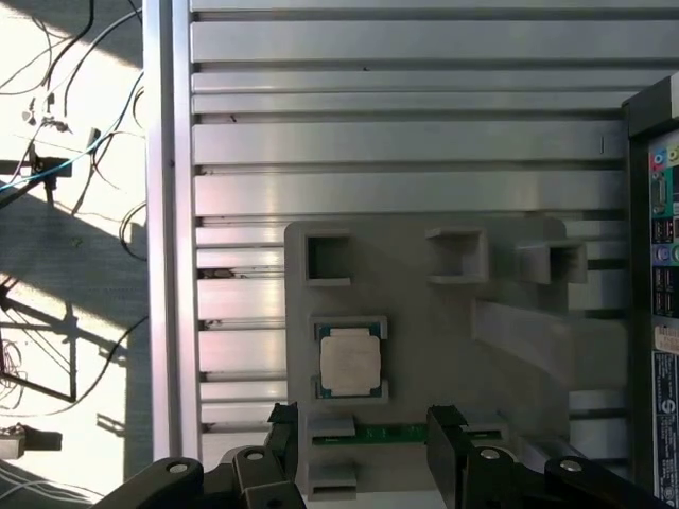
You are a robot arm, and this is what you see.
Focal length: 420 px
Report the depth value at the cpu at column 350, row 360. 30.3cm or so.
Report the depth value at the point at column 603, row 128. 32.9cm or so.
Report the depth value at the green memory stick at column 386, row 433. 30.6cm or so.
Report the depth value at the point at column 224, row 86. 32.1cm or so.
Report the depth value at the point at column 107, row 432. 113.9cm or so.
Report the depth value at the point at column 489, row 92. 32.7cm or so.
